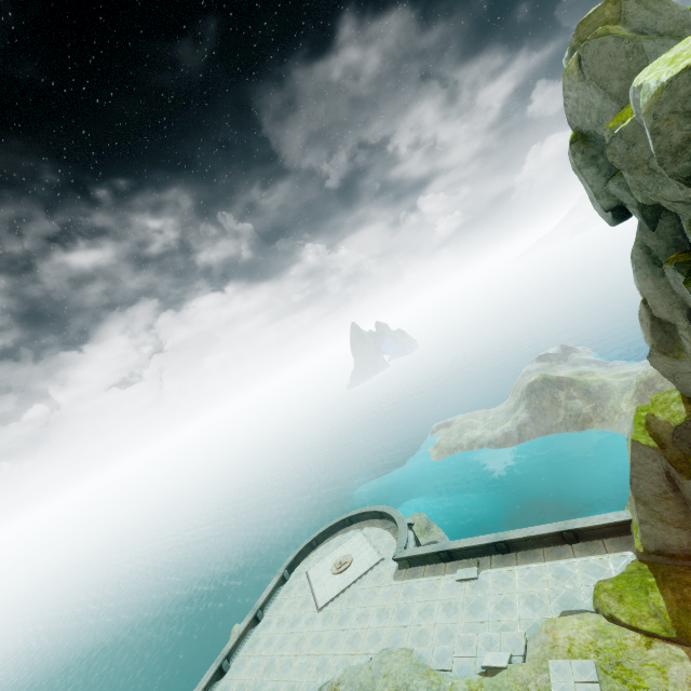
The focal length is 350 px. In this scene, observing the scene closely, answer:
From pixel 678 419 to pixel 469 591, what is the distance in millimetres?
13657

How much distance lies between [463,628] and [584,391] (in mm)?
42998

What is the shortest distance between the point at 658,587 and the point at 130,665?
83.4 meters

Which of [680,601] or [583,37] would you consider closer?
[583,37]

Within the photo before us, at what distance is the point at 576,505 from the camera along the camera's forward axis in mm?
40719

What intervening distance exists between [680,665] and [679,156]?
16161 mm

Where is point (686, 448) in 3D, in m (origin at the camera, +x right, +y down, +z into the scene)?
(13.58, 4.11, 13.77)

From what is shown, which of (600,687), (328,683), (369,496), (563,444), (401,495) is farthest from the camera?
(369,496)

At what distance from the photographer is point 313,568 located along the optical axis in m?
29.2

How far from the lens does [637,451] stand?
48.0 ft

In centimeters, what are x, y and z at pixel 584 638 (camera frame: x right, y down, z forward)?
(949, 1163, 1371)

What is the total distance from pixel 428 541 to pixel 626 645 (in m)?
25.7

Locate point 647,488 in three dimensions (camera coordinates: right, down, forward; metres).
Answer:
(12.89, 6.11, 14.76)

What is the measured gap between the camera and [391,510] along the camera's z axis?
29.9m

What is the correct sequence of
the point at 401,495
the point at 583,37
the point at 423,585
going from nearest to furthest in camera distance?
the point at 583,37, the point at 423,585, the point at 401,495

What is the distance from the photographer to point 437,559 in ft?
74.0

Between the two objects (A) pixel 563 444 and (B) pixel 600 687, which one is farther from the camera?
(A) pixel 563 444

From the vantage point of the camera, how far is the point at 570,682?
40.8 feet

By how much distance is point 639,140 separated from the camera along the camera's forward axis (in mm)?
7258

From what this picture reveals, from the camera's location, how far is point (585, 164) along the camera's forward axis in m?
11.7

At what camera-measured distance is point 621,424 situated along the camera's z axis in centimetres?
4259

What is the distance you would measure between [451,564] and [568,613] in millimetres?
7332

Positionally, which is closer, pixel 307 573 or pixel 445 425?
pixel 307 573
